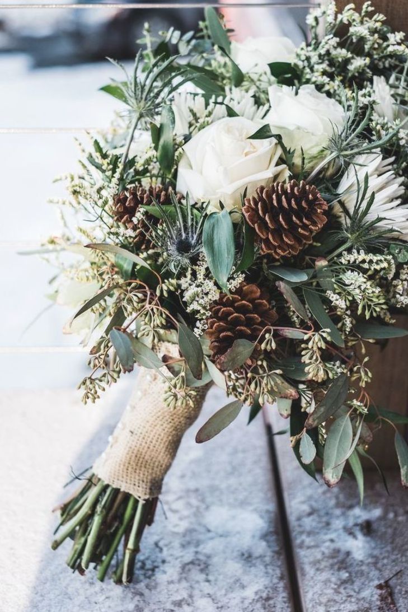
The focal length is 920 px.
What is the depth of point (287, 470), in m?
0.778
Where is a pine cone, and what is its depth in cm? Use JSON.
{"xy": [285, 216], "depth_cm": 55.8}
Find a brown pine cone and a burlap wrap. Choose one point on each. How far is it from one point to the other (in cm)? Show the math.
Brown pine cone: pixel (239, 319), depth ~ 57.5 cm
Burlap wrap: pixel (146, 438), depth ~ 66.7 cm
Offset across the image ~ 10.8 cm
Depth offset = 66.7 - 57.5 = 9.2 cm
Total distance = sqrt(offset across the image**2 + depth offset**2) = sqrt(10.8**2 + 9.2**2) = 14.2 cm
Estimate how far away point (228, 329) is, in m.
0.577
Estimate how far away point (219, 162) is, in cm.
58.0
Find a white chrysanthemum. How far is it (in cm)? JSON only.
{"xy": [212, 111], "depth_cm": 63.0}
